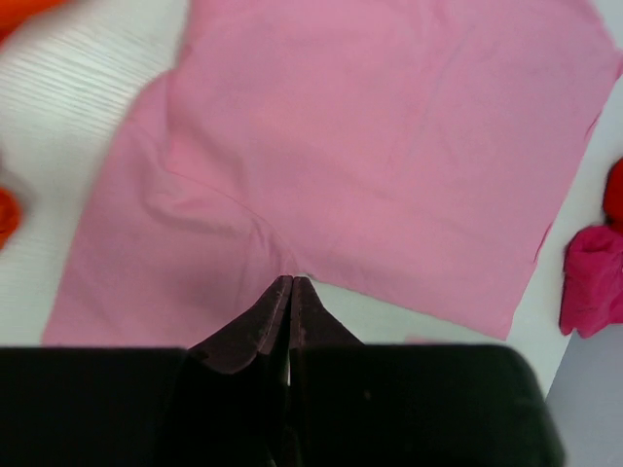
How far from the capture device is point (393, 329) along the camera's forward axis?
0.462m

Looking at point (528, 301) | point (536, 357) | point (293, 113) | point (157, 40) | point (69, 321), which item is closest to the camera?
point (157, 40)

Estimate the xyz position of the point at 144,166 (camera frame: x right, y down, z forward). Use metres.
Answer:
(-0.120, -0.053, 0.278)

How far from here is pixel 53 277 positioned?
10.59 inches

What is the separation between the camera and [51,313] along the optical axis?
275 mm

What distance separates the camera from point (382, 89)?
1.179 feet

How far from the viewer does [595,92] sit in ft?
1.772

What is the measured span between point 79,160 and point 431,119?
329mm

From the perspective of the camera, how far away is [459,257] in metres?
0.487

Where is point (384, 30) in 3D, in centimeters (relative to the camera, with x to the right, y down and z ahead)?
(7.0, -19.0, 34.4)

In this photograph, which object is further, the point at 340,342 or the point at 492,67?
the point at 492,67

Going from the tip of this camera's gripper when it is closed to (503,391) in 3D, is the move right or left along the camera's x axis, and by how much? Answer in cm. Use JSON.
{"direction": "right", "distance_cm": 2.2}

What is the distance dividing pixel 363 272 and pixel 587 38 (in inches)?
17.25

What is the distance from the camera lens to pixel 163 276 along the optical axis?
0.307 m

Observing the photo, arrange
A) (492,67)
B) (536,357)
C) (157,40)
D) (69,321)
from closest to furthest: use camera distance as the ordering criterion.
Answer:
(157,40) → (69,321) → (492,67) → (536,357)

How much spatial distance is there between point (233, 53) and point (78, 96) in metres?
0.111

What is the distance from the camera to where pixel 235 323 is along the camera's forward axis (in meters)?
0.096

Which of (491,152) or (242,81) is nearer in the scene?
(242,81)

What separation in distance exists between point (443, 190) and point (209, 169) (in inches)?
10.71

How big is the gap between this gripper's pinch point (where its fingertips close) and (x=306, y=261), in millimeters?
223

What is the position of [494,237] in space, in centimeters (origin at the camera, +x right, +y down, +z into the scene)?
(25.1, -0.2, 51.2)

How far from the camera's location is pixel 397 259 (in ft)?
1.420

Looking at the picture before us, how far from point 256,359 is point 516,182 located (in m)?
0.532

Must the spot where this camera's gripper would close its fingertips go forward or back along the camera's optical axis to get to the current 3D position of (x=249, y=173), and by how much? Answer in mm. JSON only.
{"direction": "forward", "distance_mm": 167}

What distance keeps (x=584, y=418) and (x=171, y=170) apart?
85.5 cm

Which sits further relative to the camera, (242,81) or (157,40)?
(242,81)

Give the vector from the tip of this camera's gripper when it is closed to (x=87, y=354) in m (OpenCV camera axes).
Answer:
(-0.014, -0.007, -0.116)
